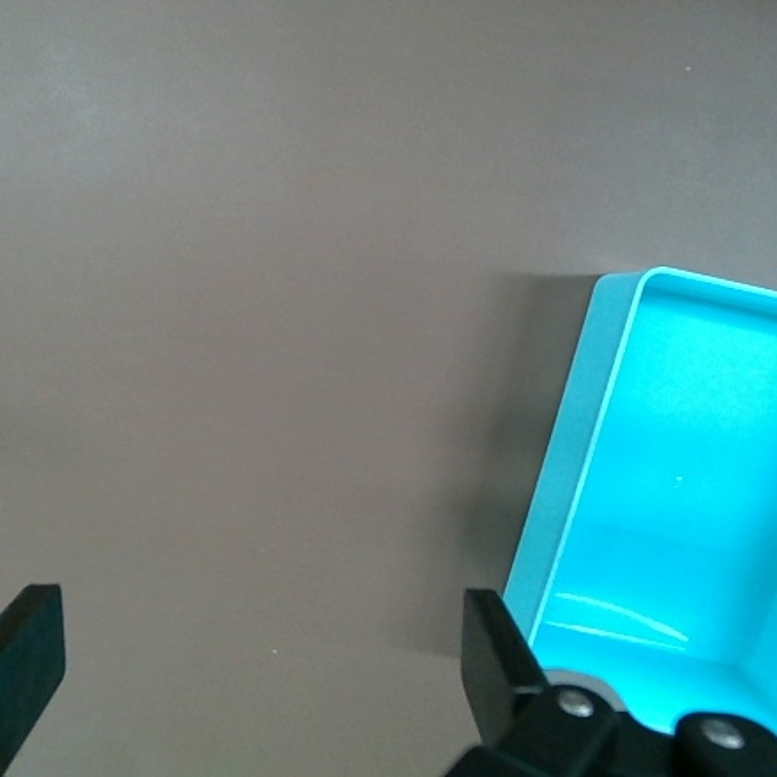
Q1. How far must I push the gripper forward so the fingertips line up with the bin located at (576, 442)?
A1. around 30.9cm

Q2. How far does the bin located at (576, 442) sit to either side of the jaws?
A2. 19.7cm right

